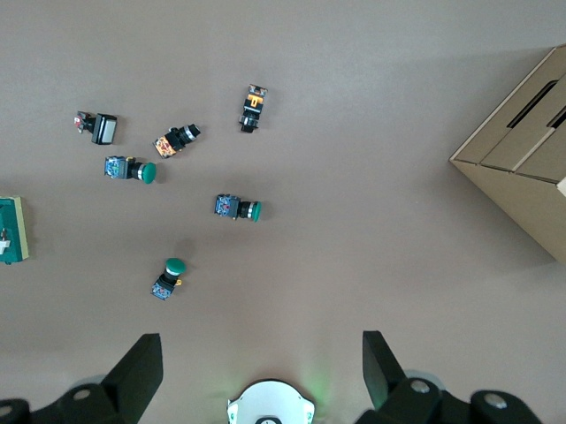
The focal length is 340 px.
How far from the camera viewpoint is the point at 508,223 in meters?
0.643

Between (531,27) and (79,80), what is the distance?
2.476 feet

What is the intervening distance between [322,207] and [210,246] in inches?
8.82

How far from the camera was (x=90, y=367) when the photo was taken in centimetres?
72.3

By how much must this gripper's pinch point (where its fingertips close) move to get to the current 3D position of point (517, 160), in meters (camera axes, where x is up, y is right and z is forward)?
(0.130, 0.319, 0.285)

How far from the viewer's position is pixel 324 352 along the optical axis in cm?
71.5

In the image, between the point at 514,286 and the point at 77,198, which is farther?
the point at 514,286

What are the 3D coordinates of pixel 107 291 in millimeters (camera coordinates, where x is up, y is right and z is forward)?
(-157, -354, 677)

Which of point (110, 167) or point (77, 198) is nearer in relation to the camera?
point (110, 167)

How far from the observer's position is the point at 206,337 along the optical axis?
70.5 cm

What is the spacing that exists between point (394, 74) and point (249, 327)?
1.798 feet

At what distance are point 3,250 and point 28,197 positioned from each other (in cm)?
10.3

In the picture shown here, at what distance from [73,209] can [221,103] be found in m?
0.341

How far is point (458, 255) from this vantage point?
66.0 centimetres

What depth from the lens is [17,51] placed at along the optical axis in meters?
0.561

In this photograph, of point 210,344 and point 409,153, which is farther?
point 210,344

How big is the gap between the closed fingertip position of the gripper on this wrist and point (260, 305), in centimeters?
53.8

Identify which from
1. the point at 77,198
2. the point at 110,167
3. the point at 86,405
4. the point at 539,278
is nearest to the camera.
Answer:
the point at 86,405

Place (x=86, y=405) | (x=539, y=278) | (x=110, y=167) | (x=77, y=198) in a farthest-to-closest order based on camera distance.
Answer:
(x=539, y=278) → (x=77, y=198) → (x=110, y=167) → (x=86, y=405)

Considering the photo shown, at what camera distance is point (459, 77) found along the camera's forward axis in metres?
0.575

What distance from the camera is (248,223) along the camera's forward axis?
64.1 centimetres

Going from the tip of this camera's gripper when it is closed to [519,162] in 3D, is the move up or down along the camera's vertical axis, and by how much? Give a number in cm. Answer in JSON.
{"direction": "up", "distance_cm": 12.6}

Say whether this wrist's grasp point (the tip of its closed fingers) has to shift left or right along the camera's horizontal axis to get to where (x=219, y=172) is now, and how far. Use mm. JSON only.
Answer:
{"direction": "left", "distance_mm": 107}

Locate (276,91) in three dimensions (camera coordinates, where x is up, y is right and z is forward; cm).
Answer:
(20.7, -1.5, 57.9)

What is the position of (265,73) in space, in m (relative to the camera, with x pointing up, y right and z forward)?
(0.234, -0.032, 0.572)

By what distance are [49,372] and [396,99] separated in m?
0.891

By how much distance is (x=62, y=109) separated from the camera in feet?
1.921
